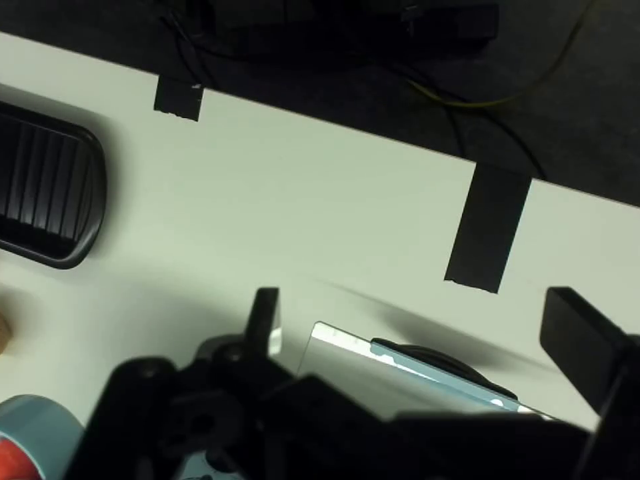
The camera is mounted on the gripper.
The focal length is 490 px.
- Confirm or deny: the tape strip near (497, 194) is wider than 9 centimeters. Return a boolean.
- False
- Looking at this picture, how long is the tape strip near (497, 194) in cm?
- Best guess, 11.2 centimeters.
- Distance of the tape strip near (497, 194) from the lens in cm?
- Looks like 44.3 centimeters.
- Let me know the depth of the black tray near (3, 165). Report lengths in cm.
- Close to 54.0 centimeters.
